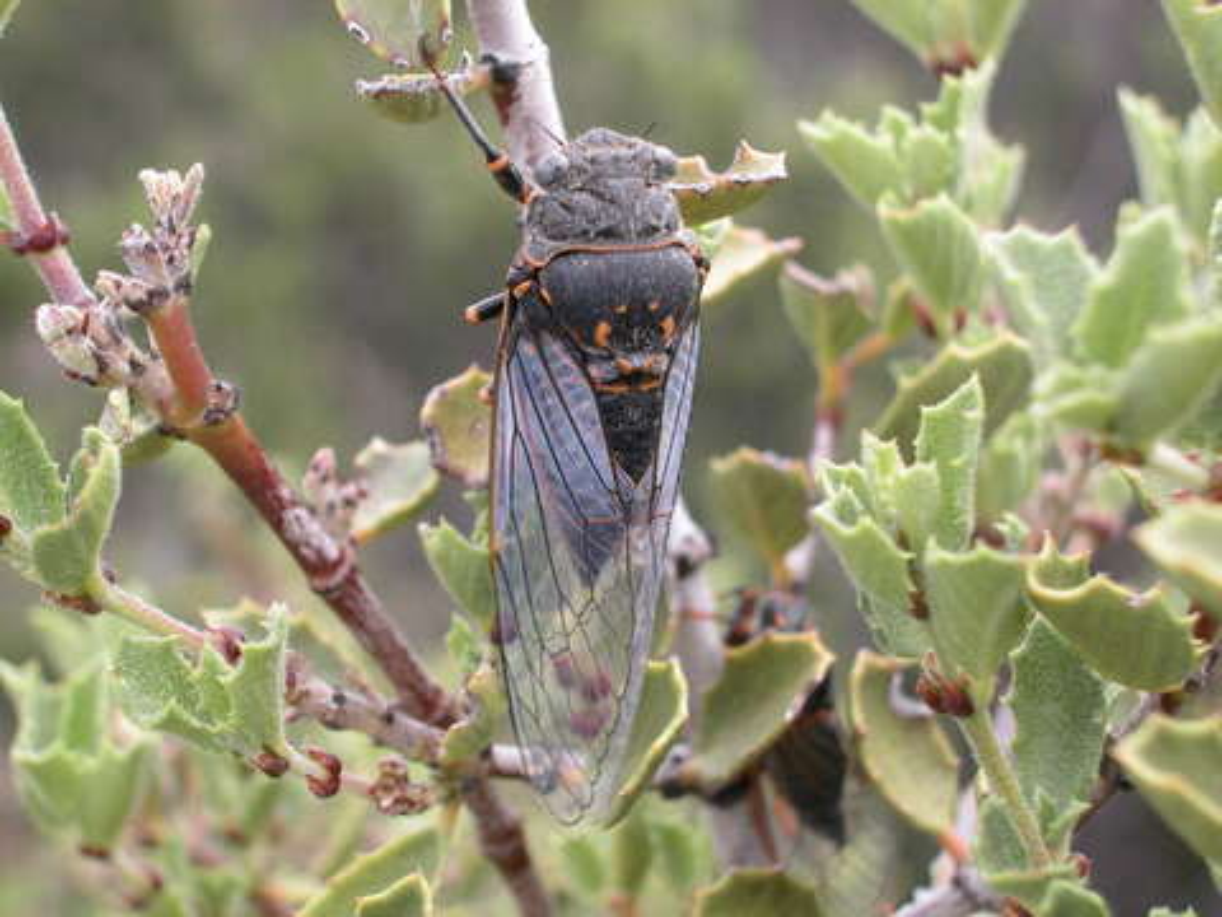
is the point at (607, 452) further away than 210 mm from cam No
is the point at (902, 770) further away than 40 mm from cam Yes
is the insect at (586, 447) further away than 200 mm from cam No
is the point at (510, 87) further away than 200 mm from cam No
